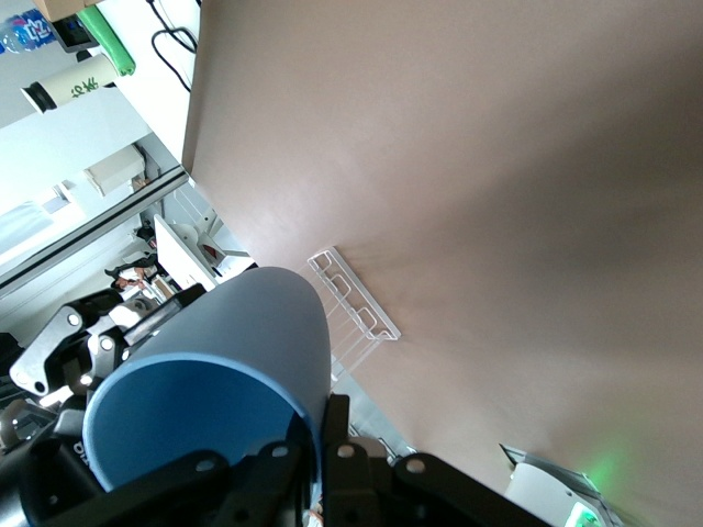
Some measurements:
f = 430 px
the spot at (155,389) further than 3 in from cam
Yes.
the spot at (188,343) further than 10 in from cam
No.
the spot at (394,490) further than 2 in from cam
Yes.
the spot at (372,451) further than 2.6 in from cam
Yes.
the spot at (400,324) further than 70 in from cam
No.
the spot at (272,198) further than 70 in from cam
No.
